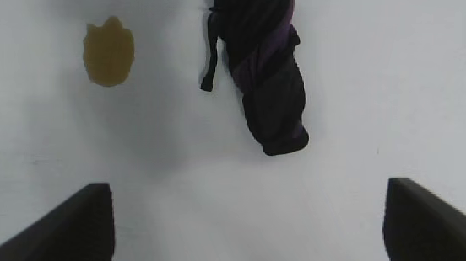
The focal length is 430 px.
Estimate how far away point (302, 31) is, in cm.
26.9
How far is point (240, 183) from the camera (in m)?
0.277
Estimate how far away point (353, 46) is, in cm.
26.1
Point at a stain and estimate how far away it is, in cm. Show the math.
Location: (109, 43)
Edge pixels: (108, 18), (108, 86)
Size in the image = 86 − 18 = 68 px
Real size ≈ 4.7 cm
Depth = focal length × real size ÷ size in the image = 430 × 4.7 ÷ 68 = 29.7 cm
